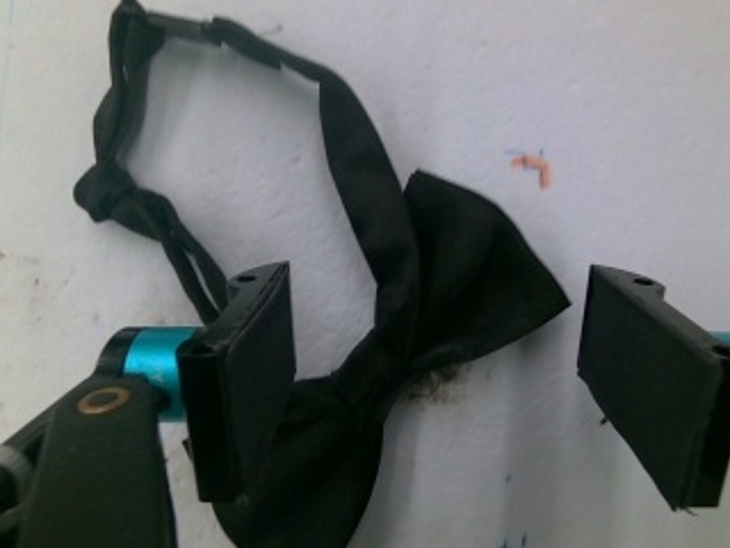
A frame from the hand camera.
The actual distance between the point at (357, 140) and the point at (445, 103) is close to 29 mm.
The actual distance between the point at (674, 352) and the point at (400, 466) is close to 77 mm.
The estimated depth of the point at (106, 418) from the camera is 63 mm.
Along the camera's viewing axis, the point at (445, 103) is 129 mm out.
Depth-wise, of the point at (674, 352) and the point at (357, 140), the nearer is the point at (674, 352).
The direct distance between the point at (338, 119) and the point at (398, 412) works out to 74 mm.
